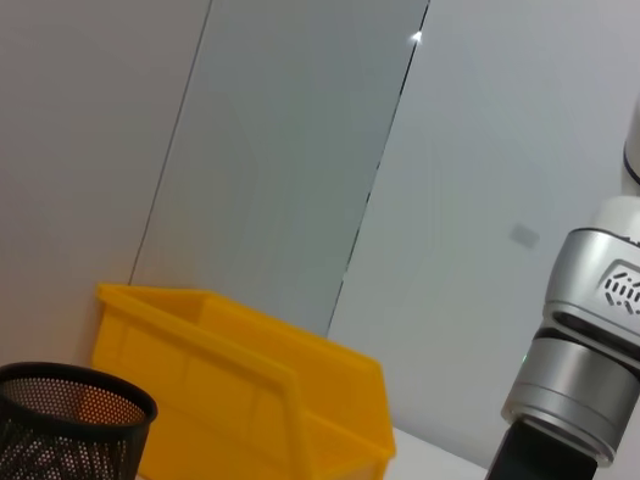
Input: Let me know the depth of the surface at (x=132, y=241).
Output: 22.8 inches
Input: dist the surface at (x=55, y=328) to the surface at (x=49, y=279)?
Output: 1.6 inches
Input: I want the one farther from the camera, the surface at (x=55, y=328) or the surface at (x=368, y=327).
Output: the surface at (x=368, y=327)
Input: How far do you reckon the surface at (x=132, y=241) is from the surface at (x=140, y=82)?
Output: 4.9 inches
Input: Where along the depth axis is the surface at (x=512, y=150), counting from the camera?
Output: 34.7 inches
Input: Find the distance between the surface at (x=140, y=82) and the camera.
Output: 21.2 inches
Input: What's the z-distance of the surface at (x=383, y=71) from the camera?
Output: 34.5 inches
